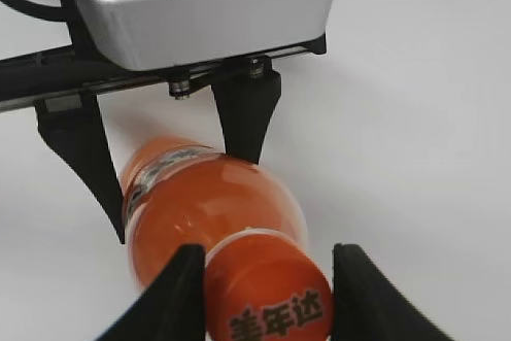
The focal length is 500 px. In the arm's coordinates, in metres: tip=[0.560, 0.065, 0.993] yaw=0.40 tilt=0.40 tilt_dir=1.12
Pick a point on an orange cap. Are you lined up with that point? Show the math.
Orange cap: at (269, 297)
Where the gripper would land: (270, 285)
Error right in the picture ≈ -0.003 m
Error up in the picture ≈ 0.000 m
Picture right, in the arm's axes = (cos(yaw), sin(yaw)) = (cos(0.40), sin(0.40)) = (0.921, 0.389)
Picture up, in the arm's axes = (-sin(yaw), cos(yaw)) = (-0.389, 0.921)
Move = error right · picture right + error up · picture up = -0.003 · (0.921, 0.389) + 0.000 · (-0.389, 0.921) = (-0.003, -0.001) m
Target = tip + move = (0.560, 0.065) + (-0.003, -0.001) = (0.557, 0.064) m
Distance to move = √((-0.003)² + (-0.001)²) = 0.003 m
Lined up (within 0.02 m)? 0.003 < 0.02, so yes
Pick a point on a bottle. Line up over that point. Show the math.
Bottle: at (189, 194)
Where the gripper would land: (270, 285)
Error right in the picture ≈ -0.011 m
Error up in the picture ≈ 0.015 m
Picture right, in the arm's axes = (cos(yaw), sin(yaw)) = (cos(0.40), sin(0.40)) = (0.921, 0.389)
Picture up, in the arm's axes = (-sin(yaw), cos(yaw)) = (-0.389, 0.921)
Move = error right · picture right + error up · picture up = -0.011 · (0.921, 0.389) + 0.015 · (-0.389, 0.921) = (-0.016, 0.010) m
Target = tip + move = (0.560, 0.065) + (-0.016, 0.010) = (0.544, 0.075) m
Distance to move = √((-0.016)² + 0.010²) = 0.019 m
Lined up before moving (within 0.02 m)? 0.019 < 0.02, so yes
